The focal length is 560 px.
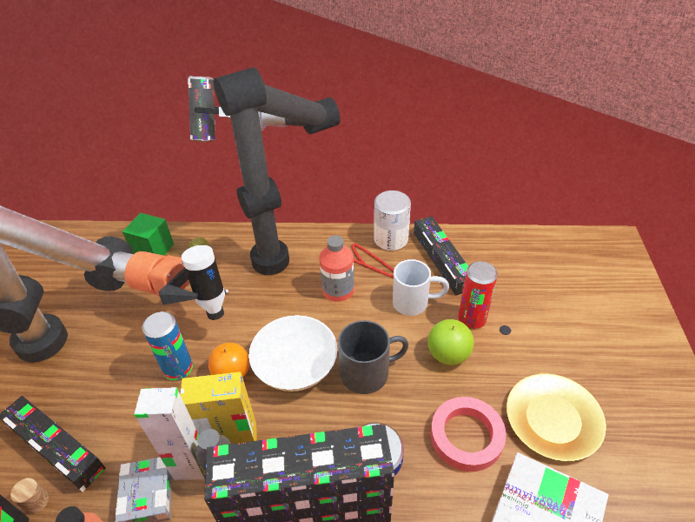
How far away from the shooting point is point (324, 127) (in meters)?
1.168

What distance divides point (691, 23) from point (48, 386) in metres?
2.720

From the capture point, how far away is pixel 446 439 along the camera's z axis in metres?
0.871

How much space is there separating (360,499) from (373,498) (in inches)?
0.58

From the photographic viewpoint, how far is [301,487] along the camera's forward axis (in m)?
0.571

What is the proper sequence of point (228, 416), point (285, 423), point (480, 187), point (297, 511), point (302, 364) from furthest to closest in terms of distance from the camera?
1. point (480, 187)
2. point (302, 364)
3. point (285, 423)
4. point (228, 416)
5. point (297, 511)

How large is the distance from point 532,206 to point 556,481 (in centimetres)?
173.4

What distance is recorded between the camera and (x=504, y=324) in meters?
1.050

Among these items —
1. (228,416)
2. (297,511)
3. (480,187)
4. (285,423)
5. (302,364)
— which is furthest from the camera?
(480,187)

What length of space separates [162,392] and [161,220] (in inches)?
20.72

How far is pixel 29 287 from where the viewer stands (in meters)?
0.966

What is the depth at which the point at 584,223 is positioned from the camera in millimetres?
2299

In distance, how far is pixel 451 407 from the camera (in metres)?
0.909

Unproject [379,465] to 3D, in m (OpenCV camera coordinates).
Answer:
(0.033, 0.211, 0.580)

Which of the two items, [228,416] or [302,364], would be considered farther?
[302,364]

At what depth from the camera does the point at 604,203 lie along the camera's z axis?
7.812 ft

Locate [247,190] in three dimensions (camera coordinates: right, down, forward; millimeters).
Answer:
(-182, -128, 1018)

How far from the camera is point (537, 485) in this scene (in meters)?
0.801

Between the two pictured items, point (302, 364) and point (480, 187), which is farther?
point (480, 187)

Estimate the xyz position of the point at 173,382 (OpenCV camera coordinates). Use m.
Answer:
(-0.306, 0.213, 0.984)

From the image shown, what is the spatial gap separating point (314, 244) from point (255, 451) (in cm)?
66.5

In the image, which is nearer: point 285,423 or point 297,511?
point 297,511

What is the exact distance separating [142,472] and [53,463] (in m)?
0.136
